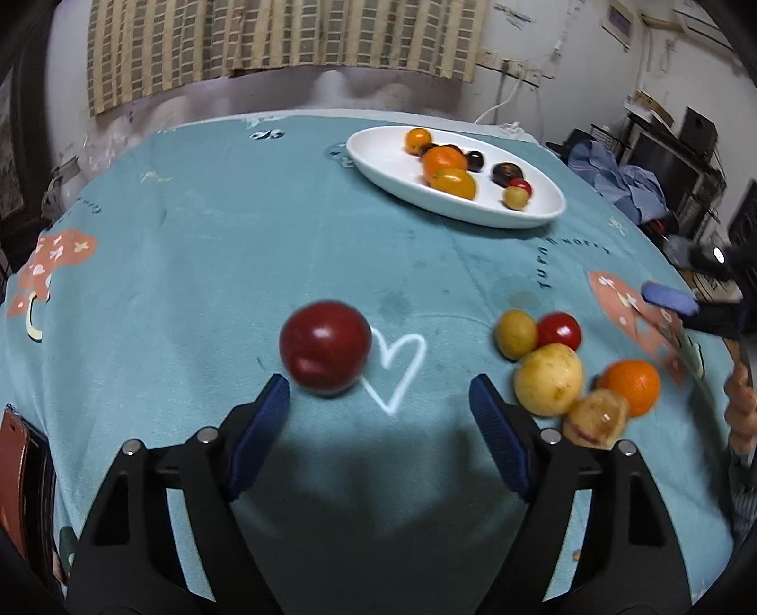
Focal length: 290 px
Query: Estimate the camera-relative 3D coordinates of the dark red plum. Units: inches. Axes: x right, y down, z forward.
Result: -0.8, 0.7, 4.5
